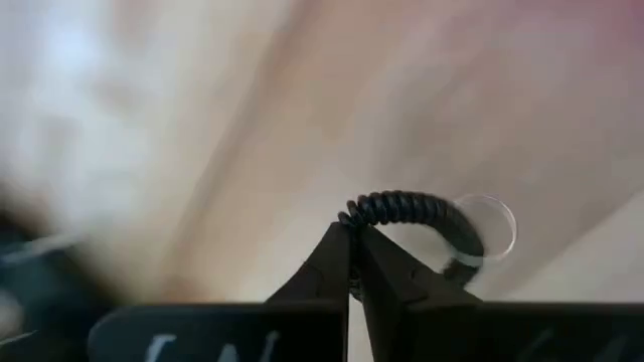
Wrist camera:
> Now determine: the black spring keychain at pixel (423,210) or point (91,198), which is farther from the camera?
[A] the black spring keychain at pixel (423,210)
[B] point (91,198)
[B] point (91,198)
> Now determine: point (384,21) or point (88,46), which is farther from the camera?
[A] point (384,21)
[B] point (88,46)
[B] point (88,46)
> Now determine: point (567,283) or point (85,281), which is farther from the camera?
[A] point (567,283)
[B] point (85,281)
[B] point (85,281)
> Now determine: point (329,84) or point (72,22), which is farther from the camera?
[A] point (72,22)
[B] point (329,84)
[A] point (72,22)
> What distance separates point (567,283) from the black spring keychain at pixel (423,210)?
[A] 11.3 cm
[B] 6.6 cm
[B] 6.6 cm
